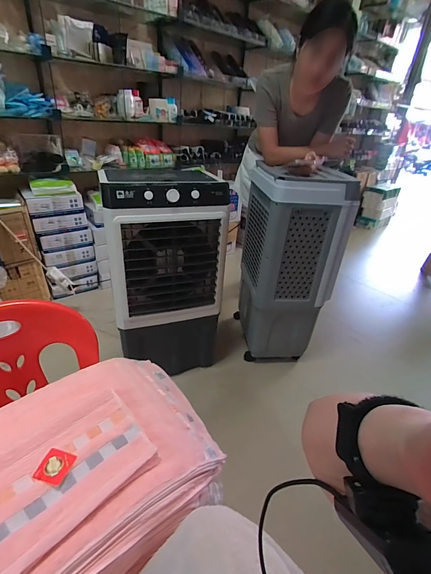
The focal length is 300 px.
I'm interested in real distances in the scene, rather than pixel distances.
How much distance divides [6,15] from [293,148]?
4.963ft

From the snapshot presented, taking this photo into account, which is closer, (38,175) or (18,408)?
(18,408)

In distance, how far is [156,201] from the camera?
3.081 ft

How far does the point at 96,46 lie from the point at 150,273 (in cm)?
126.7

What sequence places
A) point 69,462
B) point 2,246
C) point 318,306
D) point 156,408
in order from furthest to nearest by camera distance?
point 2,246 → point 318,306 → point 156,408 → point 69,462

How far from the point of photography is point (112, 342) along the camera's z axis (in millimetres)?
1529

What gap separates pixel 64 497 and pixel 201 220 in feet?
2.69

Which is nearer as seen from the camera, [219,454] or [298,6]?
[219,454]

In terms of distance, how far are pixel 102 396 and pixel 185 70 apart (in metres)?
1.84

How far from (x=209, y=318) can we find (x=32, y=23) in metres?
1.70

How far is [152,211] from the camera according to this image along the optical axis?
958 mm

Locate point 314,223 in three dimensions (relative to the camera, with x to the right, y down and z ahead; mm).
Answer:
(366, -236, 1113)

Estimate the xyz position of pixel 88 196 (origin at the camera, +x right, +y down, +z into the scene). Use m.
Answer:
(-0.781, -0.553, 1.841)

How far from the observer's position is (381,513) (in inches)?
7.13

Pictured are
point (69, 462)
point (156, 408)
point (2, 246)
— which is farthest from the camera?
point (2, 246)

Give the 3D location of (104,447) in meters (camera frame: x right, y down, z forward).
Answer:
(-0.201, 0.289, 0.540)

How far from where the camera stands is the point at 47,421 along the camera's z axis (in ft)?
1.82

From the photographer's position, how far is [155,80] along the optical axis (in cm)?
188.6

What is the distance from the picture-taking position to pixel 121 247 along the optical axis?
957 millimetres

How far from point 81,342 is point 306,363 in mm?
1060

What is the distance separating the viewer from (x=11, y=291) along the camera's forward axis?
1536mm

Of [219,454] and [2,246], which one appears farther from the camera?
[2,246]

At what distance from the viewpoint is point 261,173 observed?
1.23m
